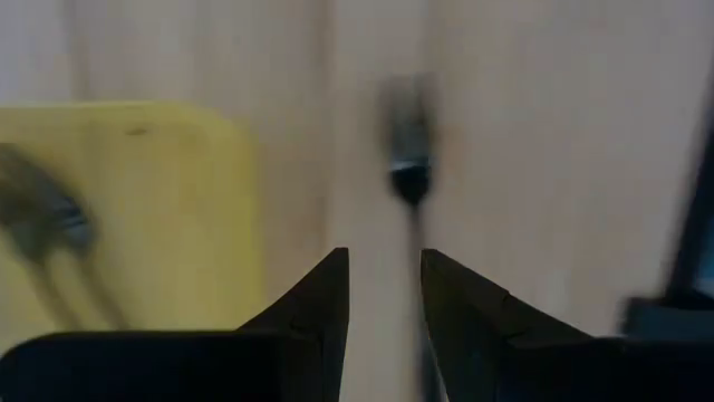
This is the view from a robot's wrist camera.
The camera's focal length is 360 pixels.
Is the tool center point of the end effector to the right of the black fork at [409, 168]? -> No
Would reaching the tines at [407, 107] require the gripper fingertips to move farther than 0.2 meters in a straight line? -> No
The direction from the tines at [407, 107] to the black fork at [409, 168] in the image: down or up? -> Down
